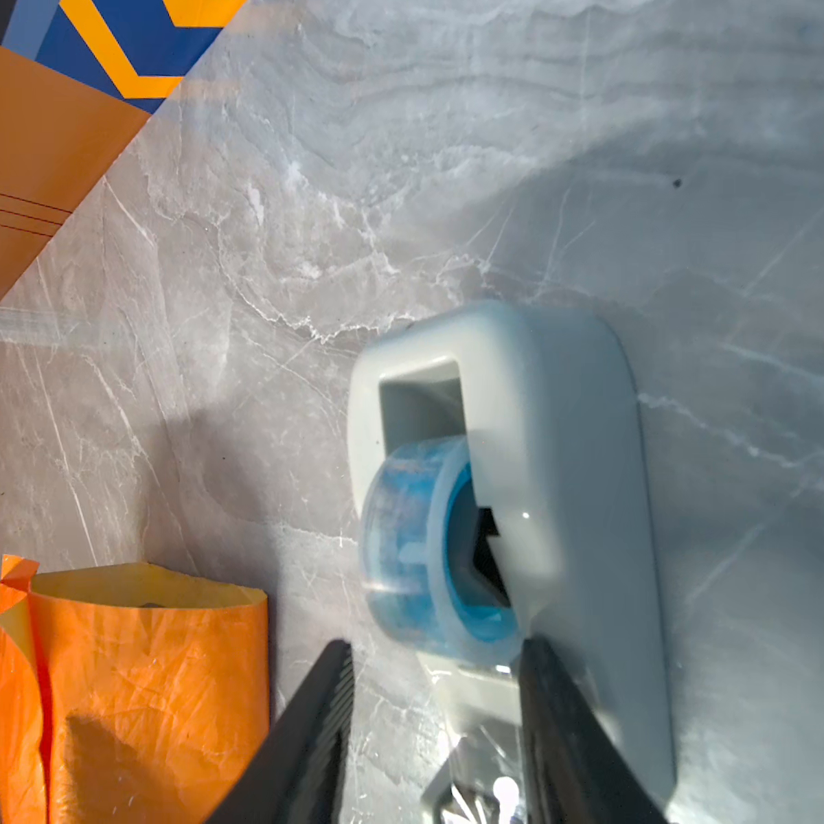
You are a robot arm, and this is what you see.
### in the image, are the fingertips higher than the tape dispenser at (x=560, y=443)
no

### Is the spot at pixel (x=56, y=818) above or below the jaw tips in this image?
below

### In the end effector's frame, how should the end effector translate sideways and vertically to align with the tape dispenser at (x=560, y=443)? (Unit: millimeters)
23 mm right; 42 mm up

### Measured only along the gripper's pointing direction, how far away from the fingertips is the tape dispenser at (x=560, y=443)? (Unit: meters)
roughly 0.013 m

